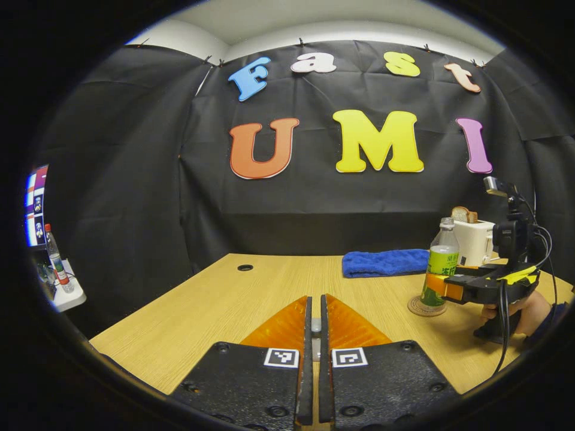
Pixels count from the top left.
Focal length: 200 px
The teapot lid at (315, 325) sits 0.100 m from the camera.
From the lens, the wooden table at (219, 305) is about 0.360 m away.
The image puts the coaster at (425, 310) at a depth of 0.252 m.
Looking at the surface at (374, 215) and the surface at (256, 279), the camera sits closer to the surface at (256, 279).
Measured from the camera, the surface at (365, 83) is 0.602 m away.
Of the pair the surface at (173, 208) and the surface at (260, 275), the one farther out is the surface at (173, 208).
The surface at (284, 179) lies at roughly 0.701 m from the camera.
